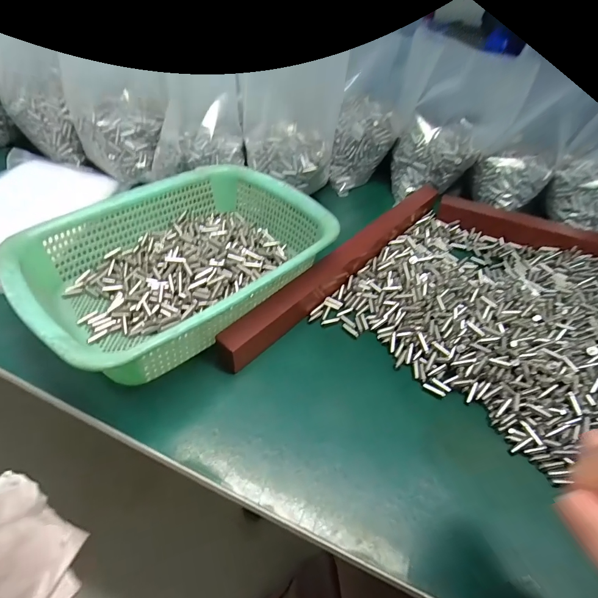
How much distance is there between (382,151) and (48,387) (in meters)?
0.517

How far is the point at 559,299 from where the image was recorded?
0.432 m

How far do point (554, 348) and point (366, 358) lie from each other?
0.610 feet

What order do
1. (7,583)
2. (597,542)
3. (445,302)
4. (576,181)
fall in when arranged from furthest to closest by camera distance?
(576,181), (445,302), (7,583), (597,542)

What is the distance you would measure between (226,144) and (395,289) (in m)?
0.311

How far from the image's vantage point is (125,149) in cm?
53.0

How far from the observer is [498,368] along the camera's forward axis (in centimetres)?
35.1

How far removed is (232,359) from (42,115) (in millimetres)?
502

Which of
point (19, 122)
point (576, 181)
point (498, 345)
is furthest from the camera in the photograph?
point (19, 122)

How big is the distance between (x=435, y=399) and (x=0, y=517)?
1.201ft

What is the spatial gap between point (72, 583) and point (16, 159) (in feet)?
1.828

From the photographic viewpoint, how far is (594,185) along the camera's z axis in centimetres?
48.1

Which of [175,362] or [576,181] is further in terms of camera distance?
[576,181]

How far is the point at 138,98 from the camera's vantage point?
56.3 cm

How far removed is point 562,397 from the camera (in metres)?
0.326

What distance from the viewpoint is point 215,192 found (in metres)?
0.488

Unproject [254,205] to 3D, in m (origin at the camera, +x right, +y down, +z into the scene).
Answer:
(-0.062, -0.130, 0.512)

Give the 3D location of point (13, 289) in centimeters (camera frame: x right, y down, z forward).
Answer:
(-23.4, -0.8, 30.0)

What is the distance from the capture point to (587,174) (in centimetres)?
49.4

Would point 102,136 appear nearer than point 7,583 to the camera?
No

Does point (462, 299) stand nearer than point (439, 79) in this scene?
Yes

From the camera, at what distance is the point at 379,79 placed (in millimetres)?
541

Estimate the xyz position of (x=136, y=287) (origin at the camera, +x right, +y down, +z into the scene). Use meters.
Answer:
(-0.174, -0.013, 0.393)
